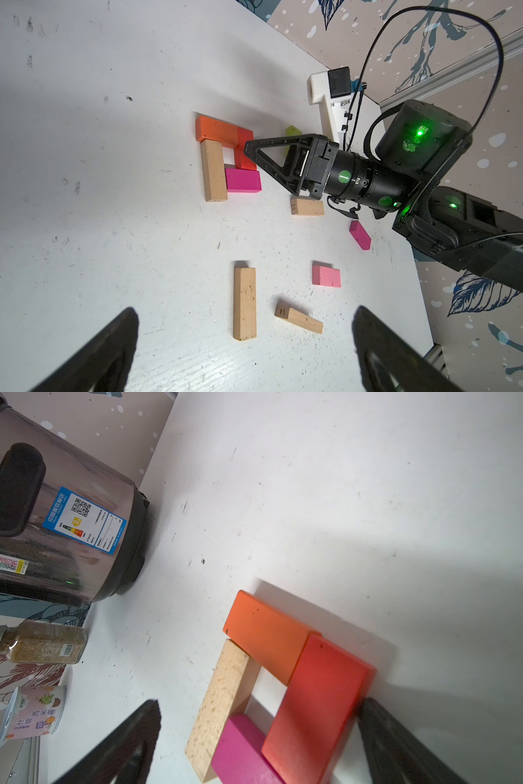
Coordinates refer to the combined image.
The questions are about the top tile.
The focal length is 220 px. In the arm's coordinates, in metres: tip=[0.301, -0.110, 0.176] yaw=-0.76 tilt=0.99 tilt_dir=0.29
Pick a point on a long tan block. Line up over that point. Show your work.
Long tan block: at (243, 302)
Spot straight below the gripper: (143, 293)
Gap right in the picture ≈ 0.113 m
Gap up in the picture ≈ -0.013 m
Picture right, in the arm's axes = (cos(yaw), sin(yaw)) = (cos(-0.76), sin(-0.76)) = (0.725, -0.689)
Picture up, in the arm's axes = (-sin(yaw), cos(yaw)) = (0.689, 0.725)
Move = gap right × picture right + gap up × picture up = 0.113 × (0.725, -0.689) + (-0.013) × (0.689, 0.725) = (0.073, -0.087) m
New position = tip + move = (0.301, -0.110) + (0.073, -0.087) = (0.374, -0.197) m
Distance to move = √(0.073² + (-0.087)²) = 0.114 m
Lined up before the move (within 0.02 m)? 0.114 ≥ 0.02, so no
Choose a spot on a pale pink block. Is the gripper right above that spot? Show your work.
Pale pink block: at (325, 275)
Spot straight below the gripper: (143, 293)
Gap right in the picture ≈ 0.283 m
Gap up in the picture ≈ 0.015 m
Picture right, in the arm's axes = (cos(yaw), sin(yaw)) = (cos(-0.76), sin(-0.76)) = (0.725, -0.689)
Picture up, in the arm's axes = (-sin(yaw), cos(yaw)) = (0.689, 0.725)
Move = gap right × picture right + gap up × picture up = 0.283 × (0.725, -0.689) + 0.015 × (0.689, 0.725) = (0.216, -0.184) m
New position = tip + move = (0.301, -0.110) + (0.216, -0.184) = (0.517, -0.294) m
Distance to move = √(0.216² + (-0.184)²) = 0.284 m
Lined up (within 0.02 m)? 0.284 ≥ 0.02, so no
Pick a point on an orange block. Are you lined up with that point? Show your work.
Orange block: at (215, 130)
Spot straight below the gripper: (143, 293)
Gap right in the picture ≈ 0.060 m
Gap up in the picture ≈ 0.188 m
Picture right, in the arm's axes = (cos(yaw), sin(yaw)) = (cos(-0.76), sin(-0.76)) = (0.725, -0.689)
Picture up, in the arm's axes = (-sin(yaw), cos(yaw)) = (0.689, 0.725)
Move = gap right × picture right + gap up × picture up = 0.060 × (0.725, -0.689) + 0.188 × (0.689, 0.725) = (0.173, 0.095) m
New position = tip + move = (0.301, -0.110) + (0.173, 0.095) = (0.474, -0.015) m
Distance to move = √(0.173² + 0.095²) = 0.197 m
Lined up (within 0.02 m)? 0.197 ≥ 0.02, so no
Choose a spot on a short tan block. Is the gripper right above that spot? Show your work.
Short tan block: at (307, 206)
Spot straight below the gripper: (143, 293)
Gap right in the picture ≈ 0.246 m
Gap up in the picture ≈ 0.121 m
Picture right, in the arm's axes = (cos(yaw), sin(yaw)) = (cos(-0.76), sin(-0.76)) = (0.725, -0.689)
Picture up, in the arm's axes = (-sin(yaw), cos(yaw)) = (0.689, 0.725)
Move = gap right × picture right + gap up × picture up = 0.246 × (0.725, -0.689) + 0.121 × (0.689, 0.725) = (0.262, -0.082) m
New position = tip + move = (0.301, -0.110) + (0.262, -0.082) = (0.563, -0.192) m
Distance to move = √(0.262² + (-0.082)²) = 0.275 m
Lined up (within 0.02 m)? 0.275 ≥ 0.02, so no
